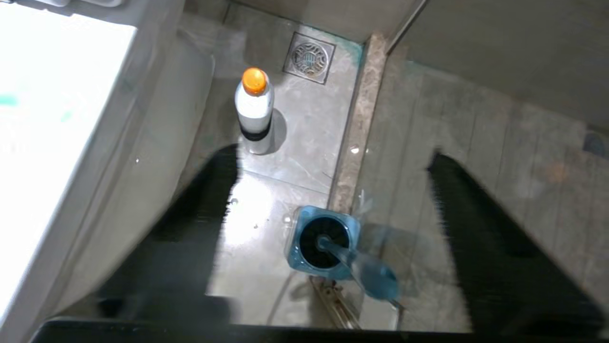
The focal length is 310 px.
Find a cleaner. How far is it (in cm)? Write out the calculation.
Position in the image: (254, 94)
Edge pixels: (237, 110), (272, 110)
Span in the image = 272 − 237 = 35 px
Real span ≈ 5.0 cm
Depth = focal length × real span / span in the image = 310 × 5.0 / 35 = 44.3 cm
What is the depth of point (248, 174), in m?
0.644
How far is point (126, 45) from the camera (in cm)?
23.7
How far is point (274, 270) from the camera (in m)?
0.619
